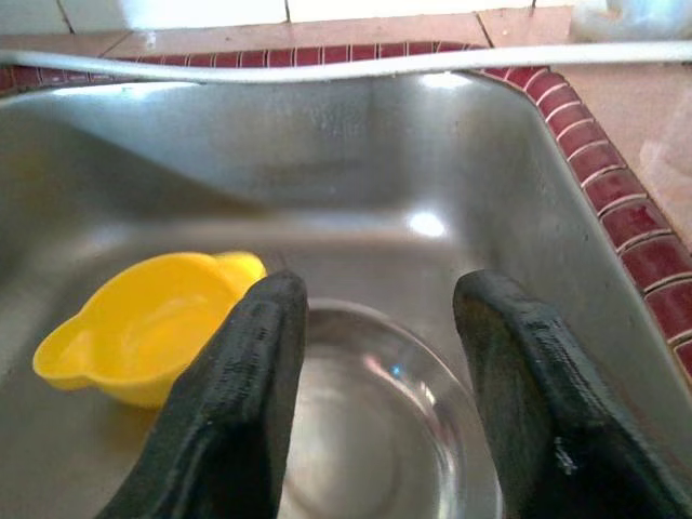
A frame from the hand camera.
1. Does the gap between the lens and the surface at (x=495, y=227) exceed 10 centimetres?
yes
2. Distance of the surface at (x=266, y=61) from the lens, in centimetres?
29.3 centimetres
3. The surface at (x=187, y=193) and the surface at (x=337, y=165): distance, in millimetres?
127 millimetres
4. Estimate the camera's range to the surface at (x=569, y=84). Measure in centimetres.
23.6 centimetres
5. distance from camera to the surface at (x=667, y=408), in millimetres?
131 millimetres
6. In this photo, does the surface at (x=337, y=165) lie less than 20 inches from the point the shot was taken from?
yes
